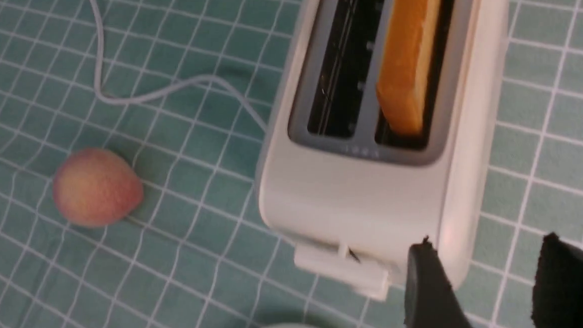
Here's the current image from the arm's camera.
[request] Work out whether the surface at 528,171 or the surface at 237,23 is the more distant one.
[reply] surface at 237,23
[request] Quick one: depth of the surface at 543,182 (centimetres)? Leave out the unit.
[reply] 37.7
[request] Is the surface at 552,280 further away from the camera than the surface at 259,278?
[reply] no
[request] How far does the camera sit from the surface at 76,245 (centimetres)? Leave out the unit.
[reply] 52.0
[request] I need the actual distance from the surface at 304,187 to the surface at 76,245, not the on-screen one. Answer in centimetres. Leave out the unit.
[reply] 37.4
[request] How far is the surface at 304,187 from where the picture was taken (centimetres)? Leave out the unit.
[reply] 25.0
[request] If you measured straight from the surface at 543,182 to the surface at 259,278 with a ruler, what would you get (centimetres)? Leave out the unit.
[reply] 26.6
